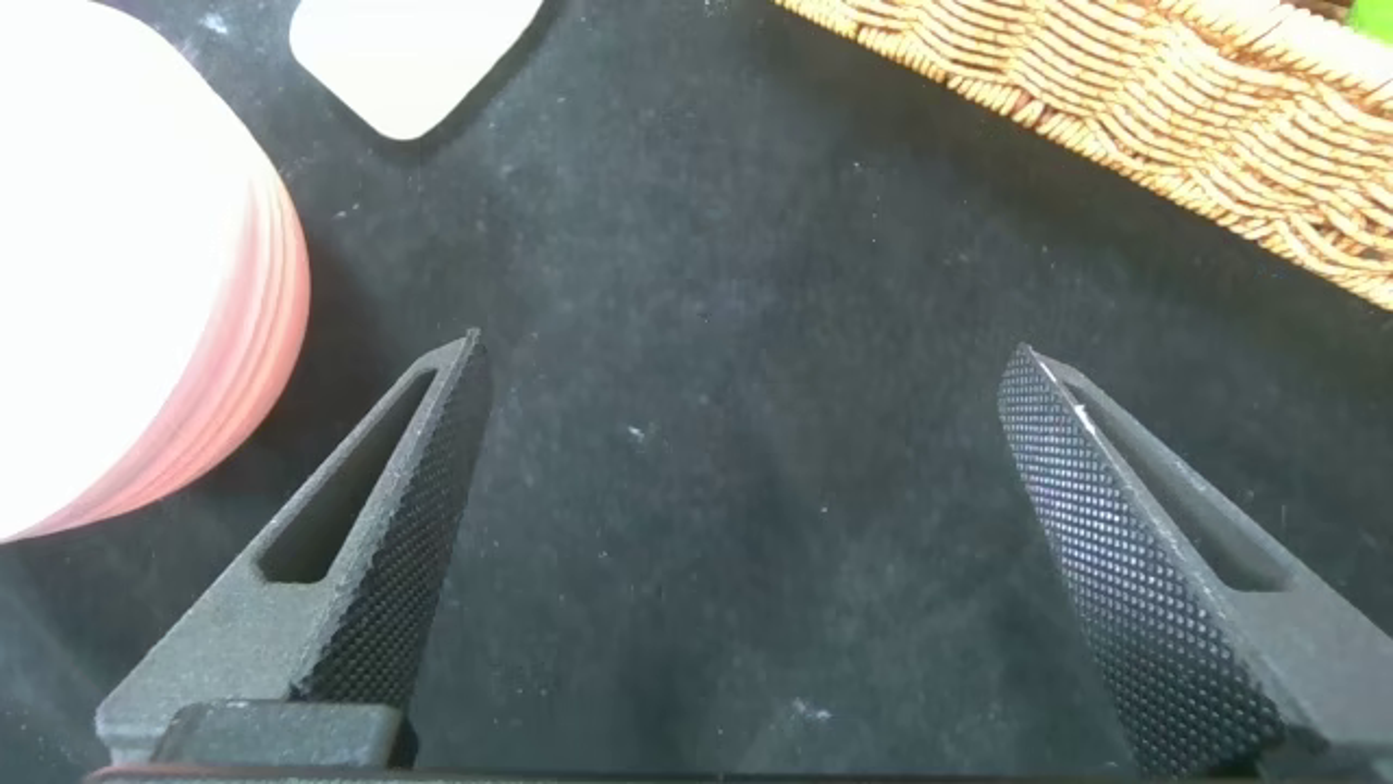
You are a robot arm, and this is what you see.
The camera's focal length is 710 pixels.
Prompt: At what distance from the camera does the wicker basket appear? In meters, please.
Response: Approx. 0.162m

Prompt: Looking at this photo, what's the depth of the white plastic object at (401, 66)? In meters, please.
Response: Approx. 0.251m

